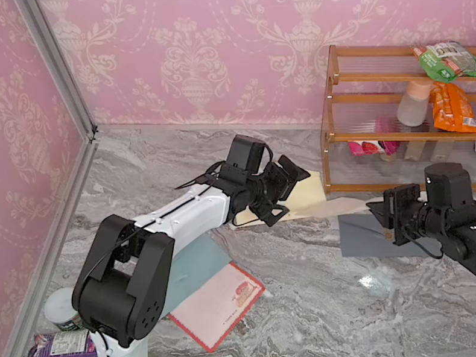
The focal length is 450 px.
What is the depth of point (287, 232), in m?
1.024
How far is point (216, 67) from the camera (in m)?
1.110
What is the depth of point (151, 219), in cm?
57.1
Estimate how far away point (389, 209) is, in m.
0.785
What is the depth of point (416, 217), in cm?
74.7
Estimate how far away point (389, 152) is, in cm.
107.1
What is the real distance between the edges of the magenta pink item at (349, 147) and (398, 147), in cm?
11.7
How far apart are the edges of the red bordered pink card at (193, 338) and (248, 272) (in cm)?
16.8
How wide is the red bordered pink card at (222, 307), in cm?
11.1
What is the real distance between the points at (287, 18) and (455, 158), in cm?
54.1
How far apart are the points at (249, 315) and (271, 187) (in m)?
0.269
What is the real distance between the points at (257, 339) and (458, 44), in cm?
73.8
